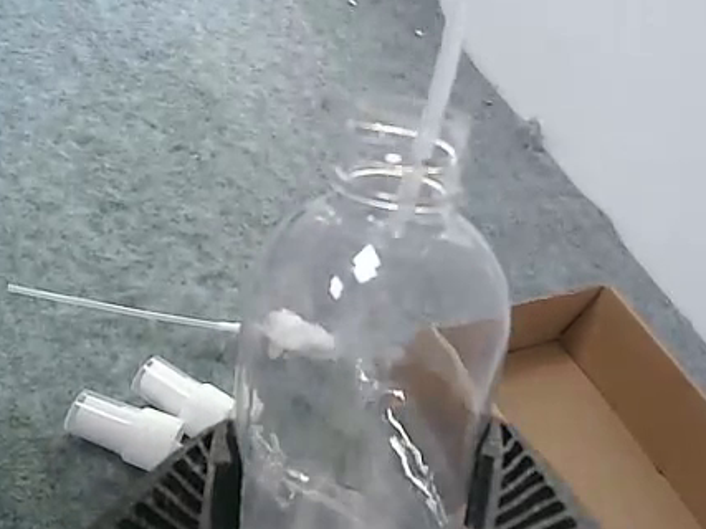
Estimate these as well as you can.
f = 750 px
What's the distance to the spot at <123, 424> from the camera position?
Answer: It's about 28.8 centimeters away.
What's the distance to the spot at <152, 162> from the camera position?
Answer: It's about 42.0 centimeters away.
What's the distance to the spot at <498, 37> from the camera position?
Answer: It's about 70.3 centimeters away.
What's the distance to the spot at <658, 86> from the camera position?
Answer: It's about 58.8 centimeters away.
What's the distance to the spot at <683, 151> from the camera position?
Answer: It's about 58.0 centimeters away.
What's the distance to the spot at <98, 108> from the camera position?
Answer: It's about 43.6 centimeters away.
